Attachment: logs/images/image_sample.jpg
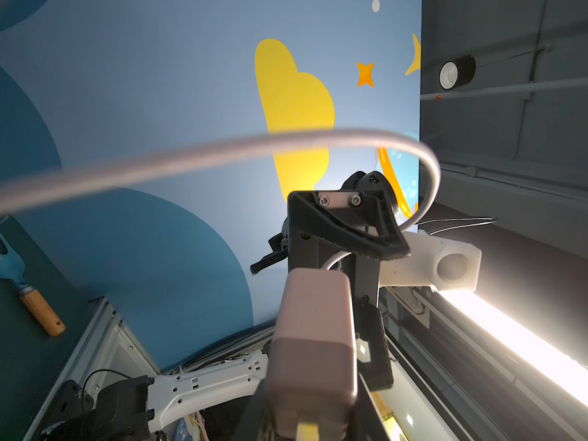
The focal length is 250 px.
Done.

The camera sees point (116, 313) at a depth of 0.621 metres.
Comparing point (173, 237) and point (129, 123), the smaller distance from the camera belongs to point (129, 123).
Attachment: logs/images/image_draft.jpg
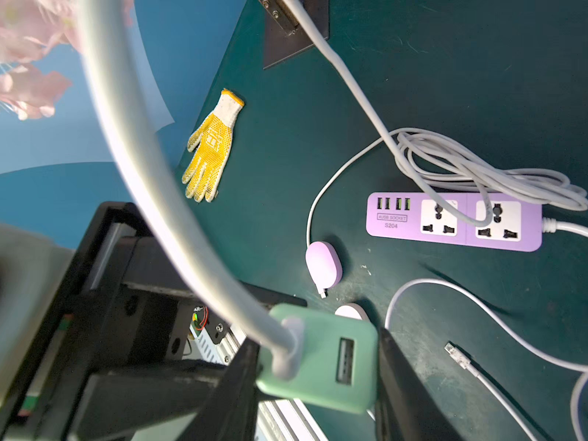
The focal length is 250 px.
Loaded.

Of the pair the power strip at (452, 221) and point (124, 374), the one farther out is the power strip at (452, 221).
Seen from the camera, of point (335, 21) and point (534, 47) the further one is point (335, 21).
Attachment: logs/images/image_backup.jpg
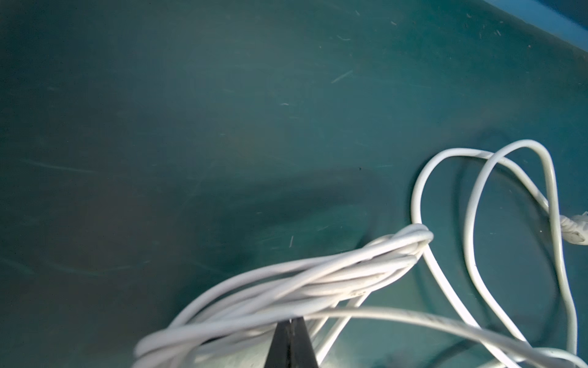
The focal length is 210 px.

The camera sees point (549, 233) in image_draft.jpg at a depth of 0.216 metres.
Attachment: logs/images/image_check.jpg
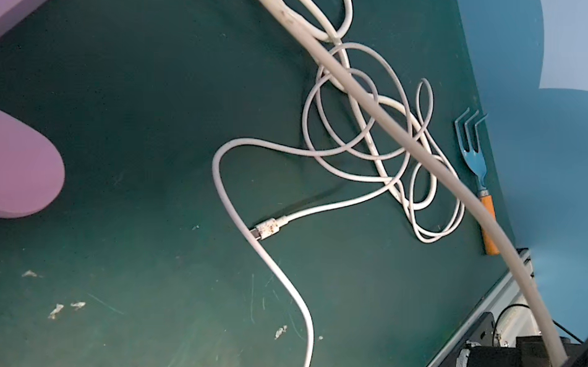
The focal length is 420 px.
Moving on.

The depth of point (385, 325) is 0.391 metres.
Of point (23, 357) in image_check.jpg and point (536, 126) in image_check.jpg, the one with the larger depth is point (536, 126) in image_check.jpg.
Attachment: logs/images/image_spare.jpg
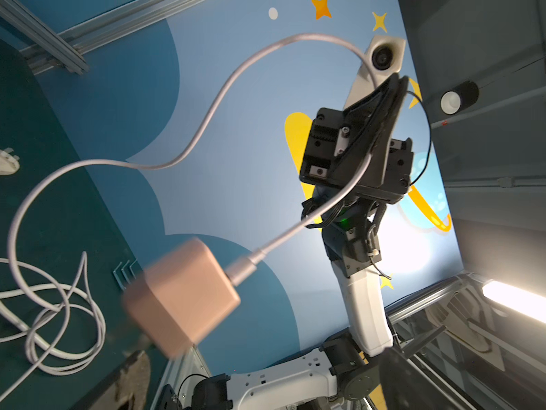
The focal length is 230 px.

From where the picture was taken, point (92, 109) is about 0.561 metres away.
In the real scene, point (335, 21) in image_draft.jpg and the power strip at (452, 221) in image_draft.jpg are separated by 0.342 metres, point to point.
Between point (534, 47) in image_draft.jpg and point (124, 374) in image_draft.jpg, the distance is 0.399 metres.
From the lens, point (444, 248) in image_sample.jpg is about 0.200 metres away.
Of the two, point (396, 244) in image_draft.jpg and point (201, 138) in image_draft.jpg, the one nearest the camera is point (396, 244) in image_draft.jpg.
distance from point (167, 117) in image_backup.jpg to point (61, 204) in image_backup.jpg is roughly 0.063 metres
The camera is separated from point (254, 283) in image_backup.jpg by 0.125 metres.
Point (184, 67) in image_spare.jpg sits 0.592 metres from the camera.
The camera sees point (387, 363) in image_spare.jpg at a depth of 0.084 metres.
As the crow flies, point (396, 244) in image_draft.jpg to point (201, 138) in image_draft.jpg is 0.473 metres.
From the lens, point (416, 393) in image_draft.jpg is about 0.062 metres away.
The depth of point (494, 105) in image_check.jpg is 0.643 metres.
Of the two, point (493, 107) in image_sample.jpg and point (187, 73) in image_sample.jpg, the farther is point (493, 107) in image_sample.jpg.
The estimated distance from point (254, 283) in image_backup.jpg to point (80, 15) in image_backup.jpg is 0.164 metres.
